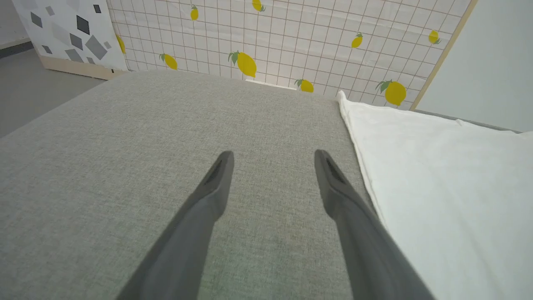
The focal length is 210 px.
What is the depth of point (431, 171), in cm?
20.2
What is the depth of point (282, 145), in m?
0.217
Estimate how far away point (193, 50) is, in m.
0.832
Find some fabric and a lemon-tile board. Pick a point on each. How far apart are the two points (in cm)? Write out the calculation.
Fabric: pixel (447, 168), depth ≈ 20.9 cm
Lemon-tile board: pixel (361, 47), depth ≈ 70.4 cm
Difference in the image plane ≈ 38.6 cm
Depth difference = 70.4 - 20.9 = 49.5 cm
Distance = sqrt(difference in the image plane^2 + depth difference^2) = sqrt(38.6^2 + 49.5^2) = 62.8 cm
